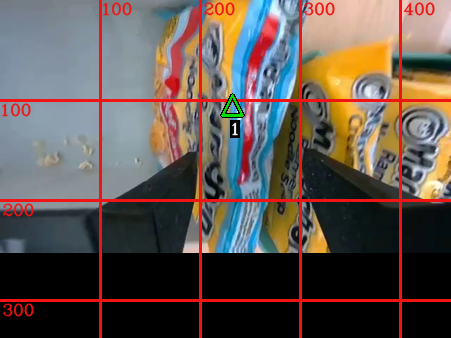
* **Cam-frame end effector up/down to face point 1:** up
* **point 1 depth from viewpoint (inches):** 3
